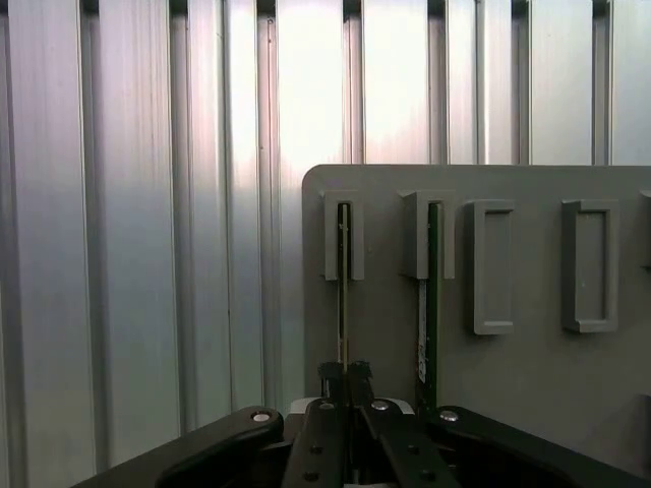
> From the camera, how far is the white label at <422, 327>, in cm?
~16.9 centimetres
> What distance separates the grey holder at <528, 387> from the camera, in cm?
~18.3 centimetres
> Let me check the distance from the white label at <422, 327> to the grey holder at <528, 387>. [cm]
~6.2 centimetres
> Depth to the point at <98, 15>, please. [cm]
~18.5 centimetres
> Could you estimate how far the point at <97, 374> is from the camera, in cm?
~18.5 centimetres
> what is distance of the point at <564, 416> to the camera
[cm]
~18.4 centimetres
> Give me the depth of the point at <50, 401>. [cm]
~18.4 centimetres
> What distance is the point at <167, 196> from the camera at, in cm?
~18.4 centimetres
